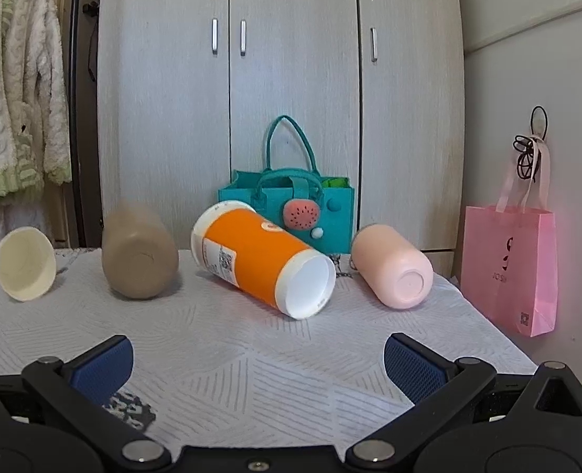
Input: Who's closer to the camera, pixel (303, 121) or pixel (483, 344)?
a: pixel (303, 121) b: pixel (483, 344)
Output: b
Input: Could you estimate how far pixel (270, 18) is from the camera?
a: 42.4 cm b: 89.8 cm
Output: b
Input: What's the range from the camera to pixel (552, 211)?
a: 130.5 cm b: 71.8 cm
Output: b
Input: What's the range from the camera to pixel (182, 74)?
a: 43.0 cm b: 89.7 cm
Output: b
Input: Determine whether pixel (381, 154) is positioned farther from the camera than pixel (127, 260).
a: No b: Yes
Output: b
